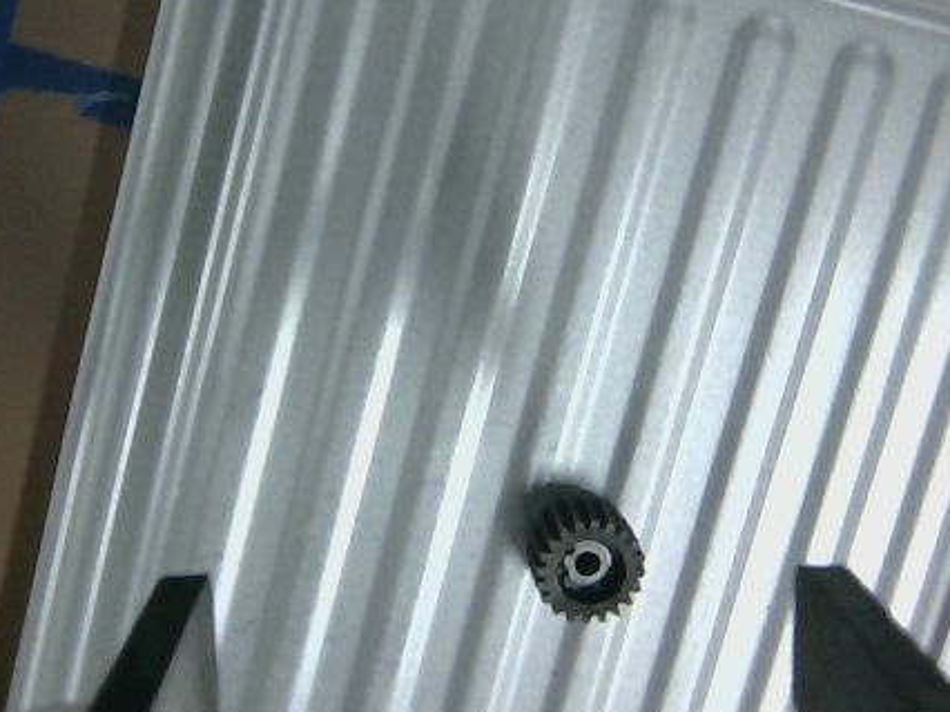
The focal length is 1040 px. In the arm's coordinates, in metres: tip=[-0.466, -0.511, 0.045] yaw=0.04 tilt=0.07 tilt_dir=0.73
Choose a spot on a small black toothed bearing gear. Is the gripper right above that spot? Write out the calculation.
Small black toothed bearing gear: at (583, 550)
Spot straight below the gripper: (469, 504)
Offset right in the image: about 0.022 m
Offset up in the image: about -0.007 m
Image right, in the arm's axes = (cos(yaw), sin(yaw)) = (cos(0.04), sin(0.04)) = (0.999, 0.040)
Image up, in the arm's axes = (-sin(yaw), cos(yaw)) = (-0.040, 0.999)
Move = offset right * image right + offset up * image up = 0.022 * (0.999, 0.040) + (-0.007) * (-0.040, 0.999) = (0.022, -0.006) m
Goal = tip + move = (-0.466, -0.511) + (0.022, -0.006) = (-0.444, -0.517) m
Length of the move = sqrt(0.022^2 + (-0.006)^2) = 0.023 m
Lined up (within 0.02 m)? 0.023 >= 0.02, so no
